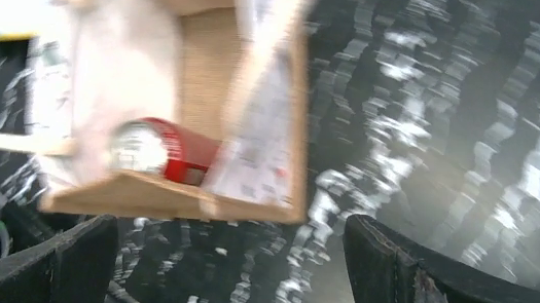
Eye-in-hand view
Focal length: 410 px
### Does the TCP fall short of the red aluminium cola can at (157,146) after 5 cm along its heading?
Yes.

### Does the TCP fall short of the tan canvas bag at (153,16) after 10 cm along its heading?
Yes.

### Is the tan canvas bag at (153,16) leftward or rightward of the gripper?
Left.

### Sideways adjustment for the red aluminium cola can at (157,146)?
Left: 5.8 cm.

